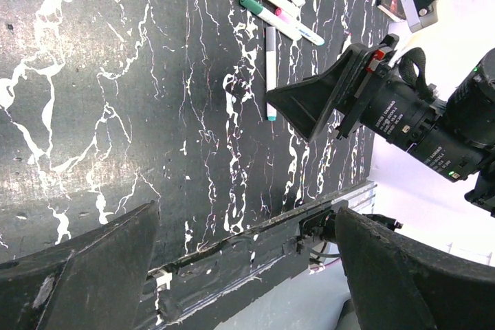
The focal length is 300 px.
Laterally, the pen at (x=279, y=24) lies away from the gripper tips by 1.6 inches right.
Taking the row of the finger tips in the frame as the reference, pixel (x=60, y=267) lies below it.
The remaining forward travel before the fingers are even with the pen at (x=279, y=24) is 12.6 inches.
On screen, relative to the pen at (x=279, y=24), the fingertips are lower.
